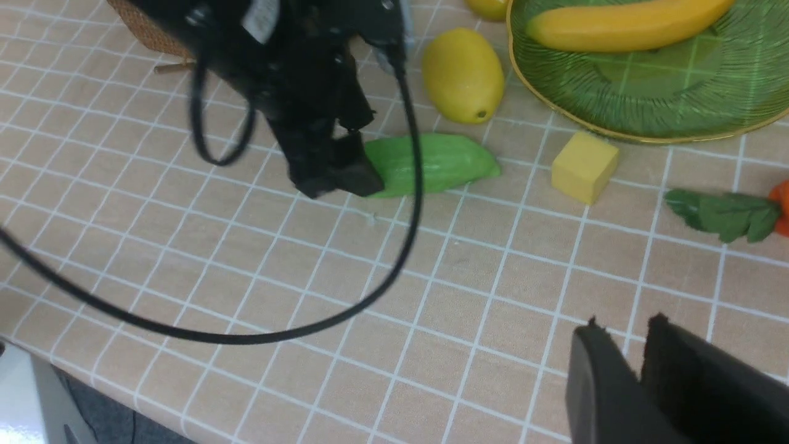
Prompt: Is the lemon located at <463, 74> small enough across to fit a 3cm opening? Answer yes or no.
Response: no

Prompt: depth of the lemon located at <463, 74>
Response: around 45.0cm

